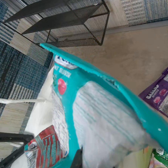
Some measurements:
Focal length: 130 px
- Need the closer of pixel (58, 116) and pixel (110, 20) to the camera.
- pixel (58, 116)
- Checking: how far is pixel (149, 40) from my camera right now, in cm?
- about 40.8 cm
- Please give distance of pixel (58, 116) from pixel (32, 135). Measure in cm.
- about 10.2 cm
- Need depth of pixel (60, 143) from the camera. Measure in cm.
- about 13.2 cm
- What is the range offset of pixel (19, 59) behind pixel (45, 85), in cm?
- about 42.7 cm
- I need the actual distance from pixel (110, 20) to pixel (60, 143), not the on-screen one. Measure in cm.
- about 49.5 cm
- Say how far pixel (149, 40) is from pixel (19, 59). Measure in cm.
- about 57.5 cm
